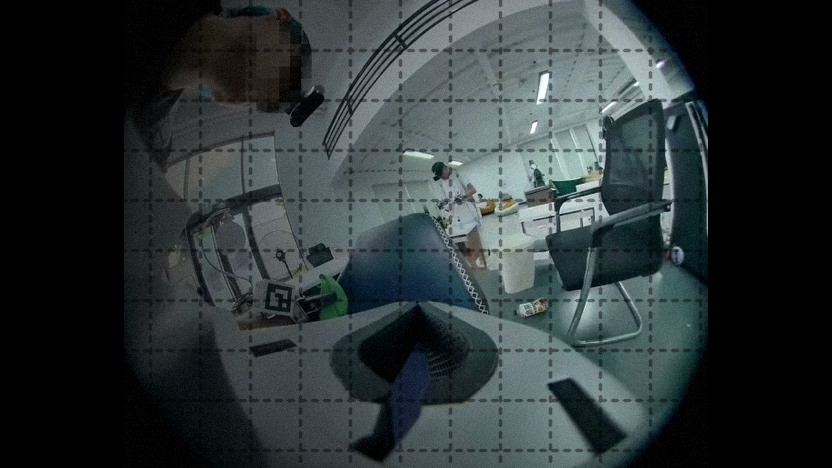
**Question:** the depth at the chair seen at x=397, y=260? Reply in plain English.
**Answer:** About 0.3 m from the camera.

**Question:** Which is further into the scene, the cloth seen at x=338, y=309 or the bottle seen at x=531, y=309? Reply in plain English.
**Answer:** I think the bottle.

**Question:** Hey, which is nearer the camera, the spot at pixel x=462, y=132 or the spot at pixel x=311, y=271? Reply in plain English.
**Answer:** That's the spot at pixel x=311, y=271.

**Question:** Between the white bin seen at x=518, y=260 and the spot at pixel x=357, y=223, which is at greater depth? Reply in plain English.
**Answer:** It's the spot at pixel x=357, y=223.

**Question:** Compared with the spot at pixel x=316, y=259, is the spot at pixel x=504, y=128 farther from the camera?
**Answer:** Yes.

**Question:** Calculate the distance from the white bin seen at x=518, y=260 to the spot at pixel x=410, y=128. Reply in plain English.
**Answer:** 3.1 m or so.

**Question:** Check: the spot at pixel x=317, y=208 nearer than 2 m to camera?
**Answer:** No.

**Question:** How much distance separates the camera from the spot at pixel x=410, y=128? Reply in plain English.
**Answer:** The depth is 2.6 m.

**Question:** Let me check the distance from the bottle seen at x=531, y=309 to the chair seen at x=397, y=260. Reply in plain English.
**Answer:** I'd say 0.9 m.

